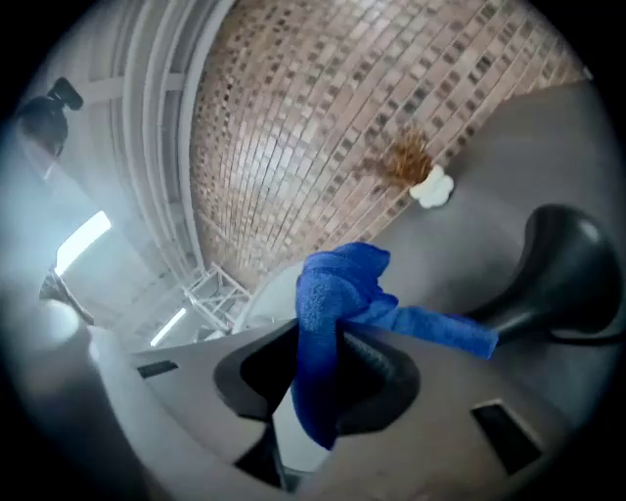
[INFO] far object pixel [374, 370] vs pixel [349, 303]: Pixel [349, 303]
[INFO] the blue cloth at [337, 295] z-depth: 0.106 m
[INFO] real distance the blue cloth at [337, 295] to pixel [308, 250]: 0.958 m
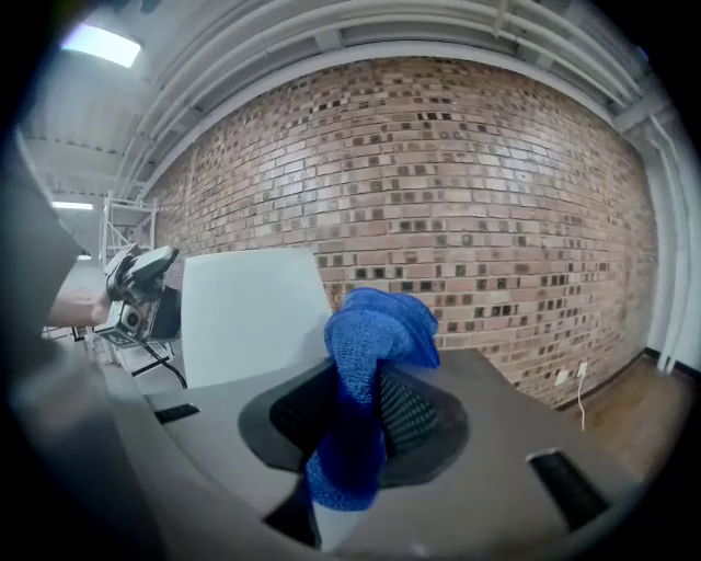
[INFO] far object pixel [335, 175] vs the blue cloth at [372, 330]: Pixel [335, 175]
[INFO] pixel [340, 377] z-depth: 0.095 m
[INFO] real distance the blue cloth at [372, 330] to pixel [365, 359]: 0.019 m
